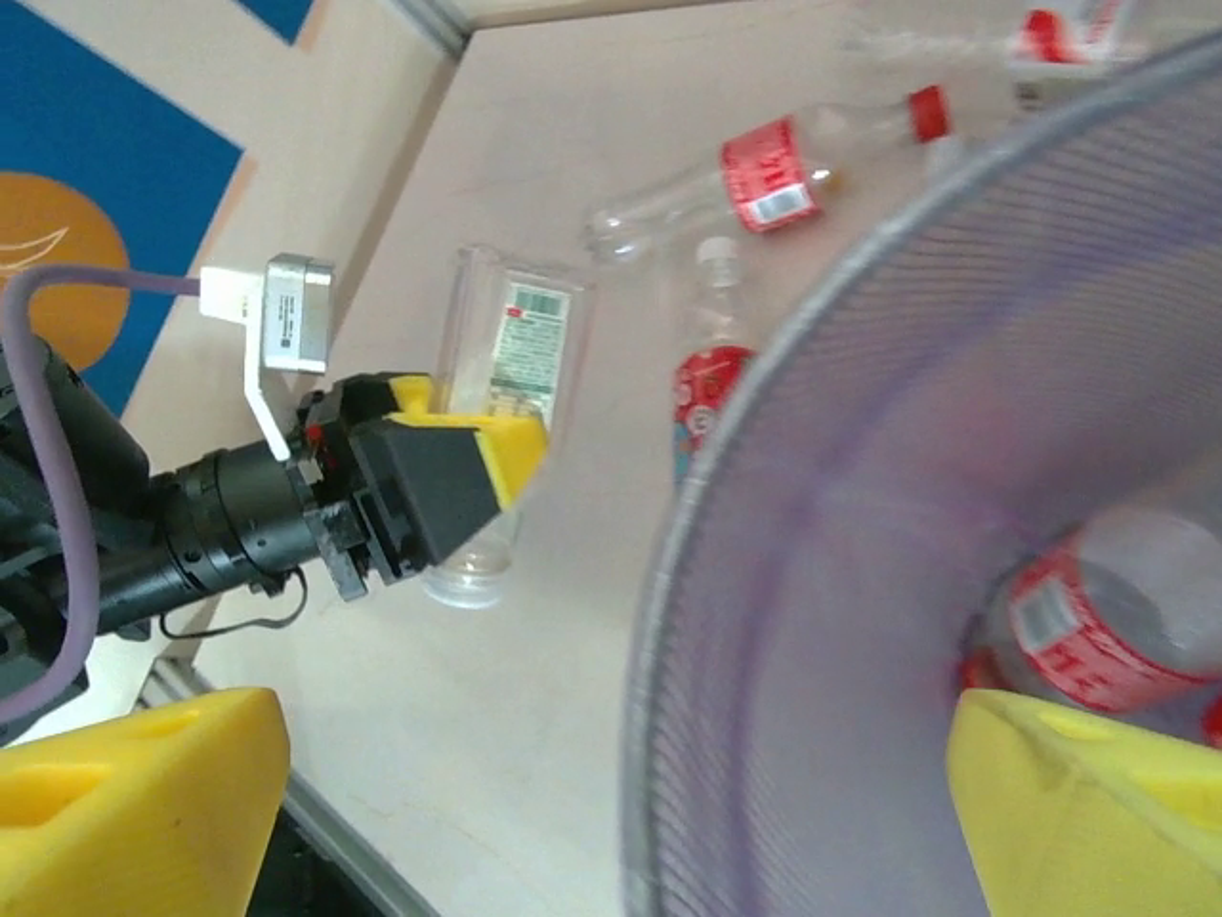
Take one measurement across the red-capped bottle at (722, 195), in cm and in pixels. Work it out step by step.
Physical size ~ 24.0 cm
Edge pixels: (591, 247), (945, 109)
Size in pixels = sqrt((945 - 591)**2 + (247 - 109)**2) = 380 px
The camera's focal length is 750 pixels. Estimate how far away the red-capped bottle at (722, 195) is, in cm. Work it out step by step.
Distance = focal length * physical size / size in pixels = 750 * 24.0 / 380 = 47.4 cm
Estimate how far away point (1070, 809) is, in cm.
7.0
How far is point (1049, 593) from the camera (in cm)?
25.9
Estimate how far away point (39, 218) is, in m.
0.588
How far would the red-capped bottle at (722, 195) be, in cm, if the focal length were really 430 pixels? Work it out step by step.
Distance = focal length * physical size / size in pixels = 430 * 24.0 / 380 = 27.2 cm
